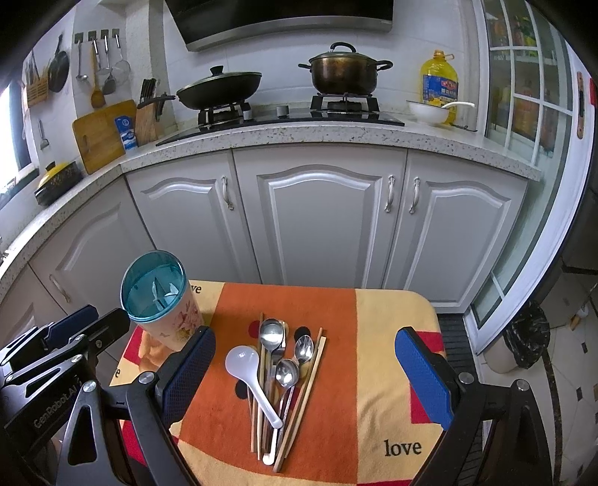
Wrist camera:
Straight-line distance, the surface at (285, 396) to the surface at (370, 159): 52 centimeters.
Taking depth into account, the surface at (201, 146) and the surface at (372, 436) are 69 centimeters apart.
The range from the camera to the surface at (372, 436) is 23 centimeters.
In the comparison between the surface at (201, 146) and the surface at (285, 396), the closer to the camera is the surface at (285, 396).
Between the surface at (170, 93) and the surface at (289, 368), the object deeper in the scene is the surface at (170, 93).
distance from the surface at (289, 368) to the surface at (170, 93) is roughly 135 centimeters
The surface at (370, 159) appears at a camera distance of 50 centimeters.
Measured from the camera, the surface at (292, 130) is 46 centimeters away.
